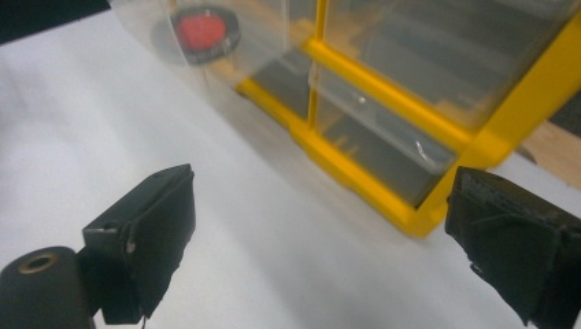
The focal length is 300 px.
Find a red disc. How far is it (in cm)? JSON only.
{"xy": [202, 28], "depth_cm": 15.8}
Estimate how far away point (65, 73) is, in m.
0.373
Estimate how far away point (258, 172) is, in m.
0.289
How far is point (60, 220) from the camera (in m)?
0.262
